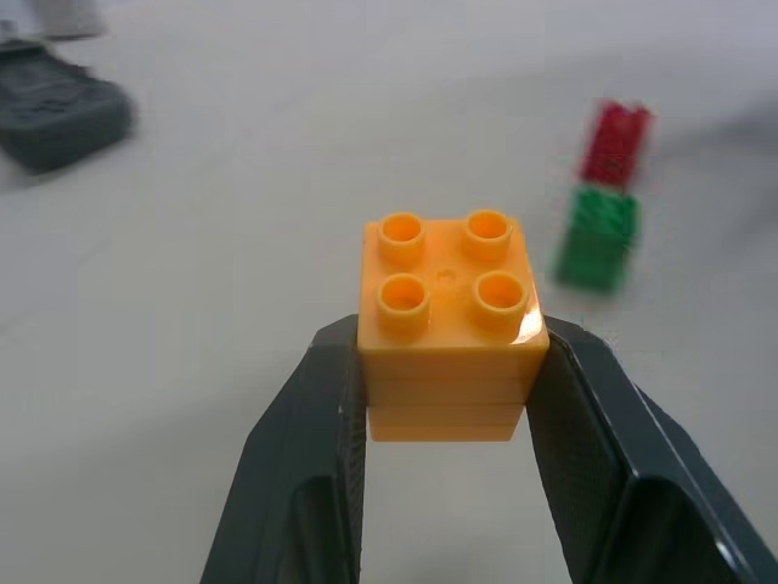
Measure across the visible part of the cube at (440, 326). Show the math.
True size ≈ 3.2 cm
Edges: (359, 326), (545, 326)
Apparent size = 545 - 359 = 186 px
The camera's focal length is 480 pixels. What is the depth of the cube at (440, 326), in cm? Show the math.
Distance = focal length × true size / apparent size = 480 × 3.2 / 186 = 8.3 cm
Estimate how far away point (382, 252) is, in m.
0.091
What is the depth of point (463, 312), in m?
0.083
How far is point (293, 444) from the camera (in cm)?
6.2
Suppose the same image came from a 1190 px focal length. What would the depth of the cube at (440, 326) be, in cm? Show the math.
Distance = focal length × true size / apparent size = 1190 × 3.2 / 186 = 20.5 cm
